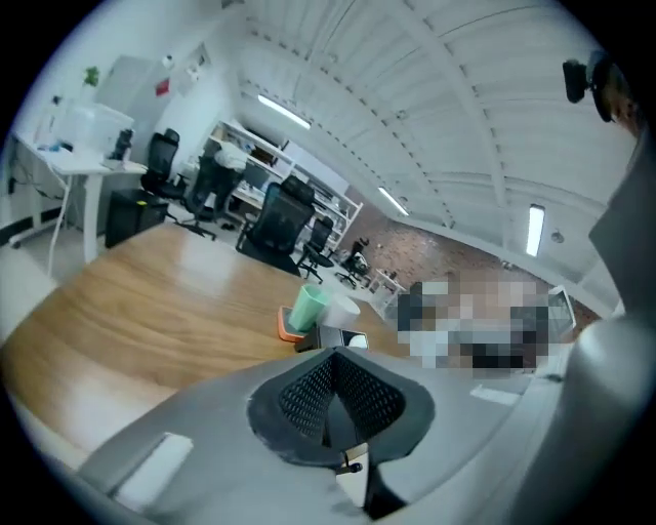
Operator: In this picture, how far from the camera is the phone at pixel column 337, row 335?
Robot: Around 25.7 centimeters
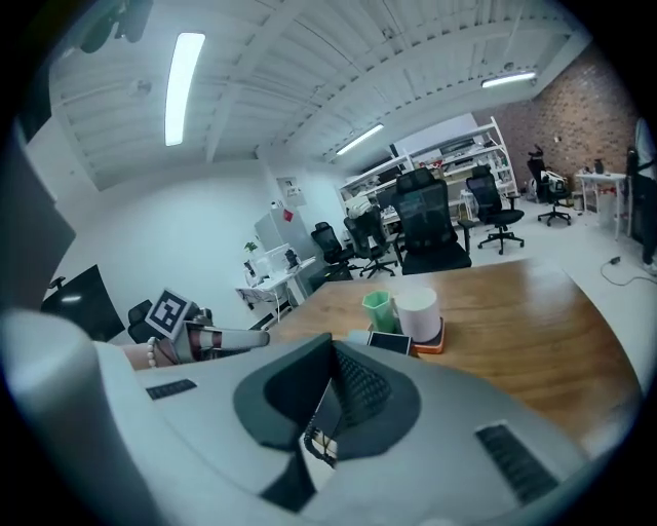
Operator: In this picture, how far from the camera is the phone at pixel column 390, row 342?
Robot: Around 22.2 centimeters
